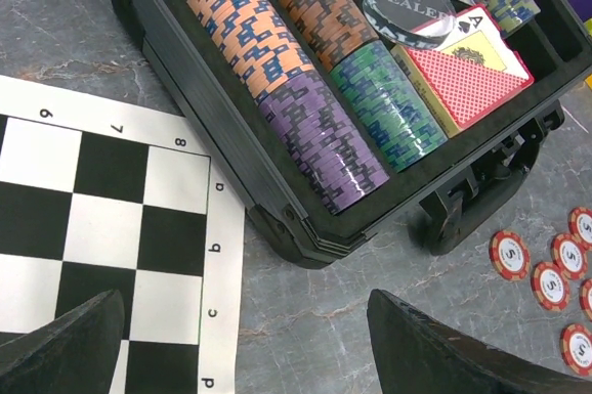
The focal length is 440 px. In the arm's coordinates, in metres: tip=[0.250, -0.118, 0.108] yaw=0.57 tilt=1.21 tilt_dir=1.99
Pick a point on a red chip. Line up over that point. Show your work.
Red chip: pixel (567, 253)
Where the gripper would land: (181, 332)
Error right in the picture ≈ 0.323 m
Error up in the picture ≈ 0.074 m
Picture right, in the arm's axes = (cos(yaw), sin(yaw)) = (cos(0.57), sin(0.57)) = (0.842, 0.540)
Picture up, in the arm's axes = (-sin(yaw), cos(yaw)) = (-0.540, 0.842)
Move = error right · picture right + error up · picture up = 0.323 · (0.842, 0.540) + 0.074 · (-0.540, 0.842) = (0.232, 0.237) m
Goal = tip + move = (0.250, -0.118) + (0.232, 0.237) = (0.482, 0.119) m
Distance to move = √(0.232² + 0.237²) = 0.332 m
Lined up already (within 0.02 m)? 0.332 ≥ 0.02, so no
